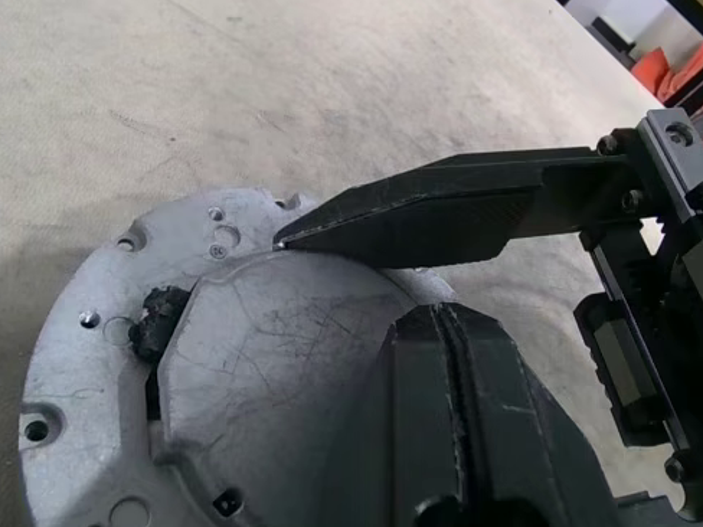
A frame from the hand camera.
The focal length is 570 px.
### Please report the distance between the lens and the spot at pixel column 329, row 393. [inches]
Approx. 3.6 in.

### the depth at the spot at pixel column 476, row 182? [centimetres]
Approx. 9.9 cm.

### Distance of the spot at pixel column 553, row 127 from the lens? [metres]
Approx. 0.255 m.

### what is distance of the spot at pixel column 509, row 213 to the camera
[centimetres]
Approx. 10.5 cm.

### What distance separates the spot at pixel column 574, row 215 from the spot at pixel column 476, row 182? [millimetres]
Approx. 34 mm.

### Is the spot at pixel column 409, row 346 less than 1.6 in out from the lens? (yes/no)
No.

